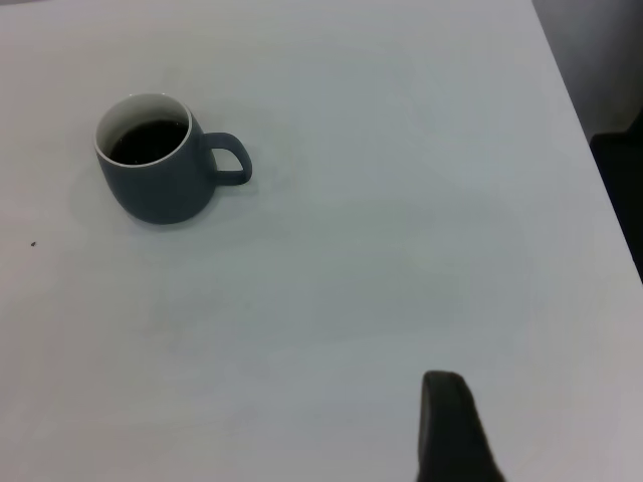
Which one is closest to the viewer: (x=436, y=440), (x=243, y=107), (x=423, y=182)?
(x=436, y=440)

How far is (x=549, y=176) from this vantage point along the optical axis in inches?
22.65

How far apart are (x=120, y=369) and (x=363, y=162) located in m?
0.287

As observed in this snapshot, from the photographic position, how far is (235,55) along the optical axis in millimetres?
667

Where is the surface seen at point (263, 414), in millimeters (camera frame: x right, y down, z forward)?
(-40, 128, 468)

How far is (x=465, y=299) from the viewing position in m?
0.512

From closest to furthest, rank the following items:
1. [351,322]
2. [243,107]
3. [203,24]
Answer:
[351,322], [243,107], [203,24]

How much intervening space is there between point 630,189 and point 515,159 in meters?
0.491

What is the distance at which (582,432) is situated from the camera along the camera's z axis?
0.455 metres

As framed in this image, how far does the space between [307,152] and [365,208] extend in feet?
0.281

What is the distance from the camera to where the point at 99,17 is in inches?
27.69

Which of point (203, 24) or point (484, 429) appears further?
point (203, 24)

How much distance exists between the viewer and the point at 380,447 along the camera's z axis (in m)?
0.454

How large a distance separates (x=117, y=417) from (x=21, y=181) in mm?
259

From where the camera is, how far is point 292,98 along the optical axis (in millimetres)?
633

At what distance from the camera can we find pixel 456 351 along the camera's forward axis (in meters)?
0.489

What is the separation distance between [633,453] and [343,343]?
225 millimetres

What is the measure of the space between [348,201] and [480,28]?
275 mm

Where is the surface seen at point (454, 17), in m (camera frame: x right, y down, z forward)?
(0.155, -0.256, 0.690)

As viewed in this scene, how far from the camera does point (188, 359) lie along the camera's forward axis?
0.491 meters

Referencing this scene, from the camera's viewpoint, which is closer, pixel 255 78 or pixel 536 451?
pixel 536 451

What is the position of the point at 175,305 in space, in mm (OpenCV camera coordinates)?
(-119, 50, 516)

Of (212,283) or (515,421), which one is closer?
(515,421)
